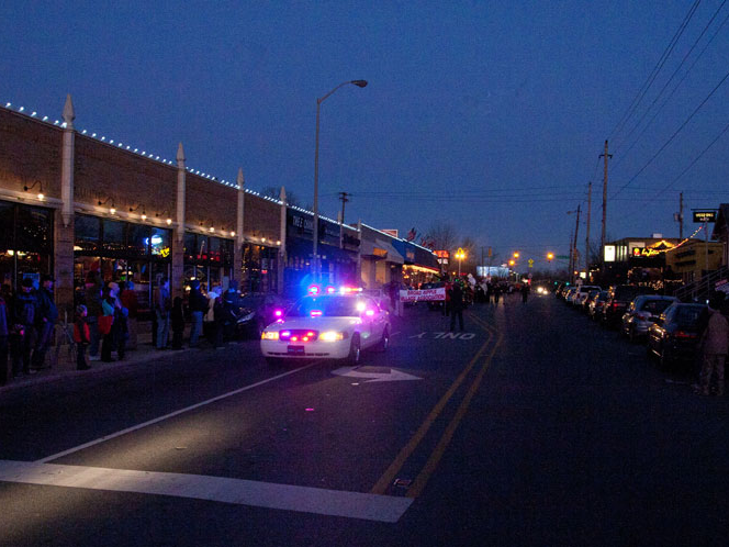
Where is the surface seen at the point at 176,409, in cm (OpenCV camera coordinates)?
(-264, 190, 928)

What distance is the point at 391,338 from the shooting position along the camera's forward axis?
2043cm

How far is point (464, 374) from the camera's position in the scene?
12.7 metres

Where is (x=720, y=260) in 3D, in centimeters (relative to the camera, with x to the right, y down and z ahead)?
(2191, -78, 4156)

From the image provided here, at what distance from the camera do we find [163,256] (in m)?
24.6

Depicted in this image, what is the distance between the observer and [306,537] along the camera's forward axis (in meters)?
4.64

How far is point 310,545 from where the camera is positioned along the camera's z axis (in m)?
4.51

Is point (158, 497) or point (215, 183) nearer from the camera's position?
point (158, 497)

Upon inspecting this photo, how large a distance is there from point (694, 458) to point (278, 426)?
4.63 metres

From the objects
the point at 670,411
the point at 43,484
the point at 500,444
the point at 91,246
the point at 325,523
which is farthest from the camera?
the point at 91,246

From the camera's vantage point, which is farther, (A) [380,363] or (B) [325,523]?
(A) [380,363]

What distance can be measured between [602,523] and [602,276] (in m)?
64.2

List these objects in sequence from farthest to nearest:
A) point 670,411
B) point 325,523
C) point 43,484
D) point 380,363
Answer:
point 380,363, point 670,411, point 43,484, point 325,523

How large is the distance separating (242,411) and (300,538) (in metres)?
4.63

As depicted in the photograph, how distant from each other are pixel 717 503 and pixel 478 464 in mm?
2068

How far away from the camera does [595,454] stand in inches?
281

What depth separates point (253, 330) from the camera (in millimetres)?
20701

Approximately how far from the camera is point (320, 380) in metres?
11.8

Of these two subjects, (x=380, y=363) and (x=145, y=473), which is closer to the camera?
(x=145, y=473)

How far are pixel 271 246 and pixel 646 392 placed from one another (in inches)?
1033

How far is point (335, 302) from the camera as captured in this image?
15.2 m

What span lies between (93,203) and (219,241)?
9128 millimetres

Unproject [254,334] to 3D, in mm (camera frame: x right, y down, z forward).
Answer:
(-3466, 1913, 20826)
